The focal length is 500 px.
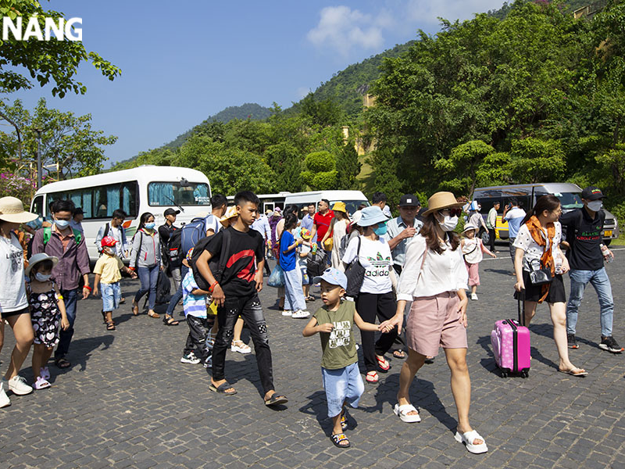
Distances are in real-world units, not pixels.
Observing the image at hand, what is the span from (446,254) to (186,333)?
189 inches

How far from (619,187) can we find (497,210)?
6.86m

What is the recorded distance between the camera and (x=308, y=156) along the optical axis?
51436 mm

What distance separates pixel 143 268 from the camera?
8.28 metres

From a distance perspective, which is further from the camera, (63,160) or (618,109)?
(63,160)

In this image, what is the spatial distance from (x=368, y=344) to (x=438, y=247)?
173 cm

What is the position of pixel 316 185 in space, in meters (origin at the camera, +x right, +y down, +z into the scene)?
(0.35, -4.92, 50.13)

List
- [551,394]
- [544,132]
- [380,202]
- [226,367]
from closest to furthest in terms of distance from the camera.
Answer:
[551,394] → [226,367] → [380,202] → [544,132]

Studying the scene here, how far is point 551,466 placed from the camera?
11.1ft

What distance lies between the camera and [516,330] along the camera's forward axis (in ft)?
16.6

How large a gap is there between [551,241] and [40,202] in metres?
20.4

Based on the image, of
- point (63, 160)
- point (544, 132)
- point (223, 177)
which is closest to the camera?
point (544, 132)

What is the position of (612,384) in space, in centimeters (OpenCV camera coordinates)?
(292, 146, 487)

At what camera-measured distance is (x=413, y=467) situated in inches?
134

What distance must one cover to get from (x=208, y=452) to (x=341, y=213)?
479 centimetres

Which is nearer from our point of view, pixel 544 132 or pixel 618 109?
pixel 618 109

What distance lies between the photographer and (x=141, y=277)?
8.42m

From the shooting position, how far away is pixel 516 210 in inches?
502

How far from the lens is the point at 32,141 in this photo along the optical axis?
30.5 m

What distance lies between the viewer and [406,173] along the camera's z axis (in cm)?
3756

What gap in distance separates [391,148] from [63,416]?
3427 cm

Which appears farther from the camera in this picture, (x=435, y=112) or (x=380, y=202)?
(x=435, y=112)

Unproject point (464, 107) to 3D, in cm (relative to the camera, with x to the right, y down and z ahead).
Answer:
(909, -760, 2985)
